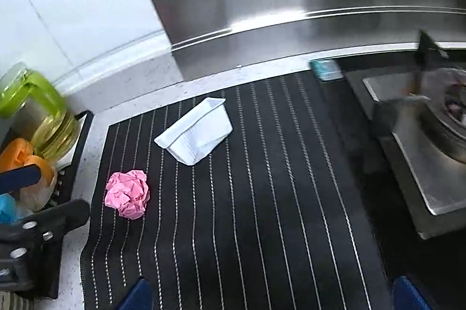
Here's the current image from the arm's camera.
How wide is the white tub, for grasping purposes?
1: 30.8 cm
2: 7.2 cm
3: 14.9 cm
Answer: 2
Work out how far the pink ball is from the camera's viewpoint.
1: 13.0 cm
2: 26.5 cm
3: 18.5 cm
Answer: 2
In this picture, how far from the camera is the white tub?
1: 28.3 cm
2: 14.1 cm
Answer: 1
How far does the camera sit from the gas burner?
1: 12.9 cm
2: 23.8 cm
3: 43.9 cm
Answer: 2
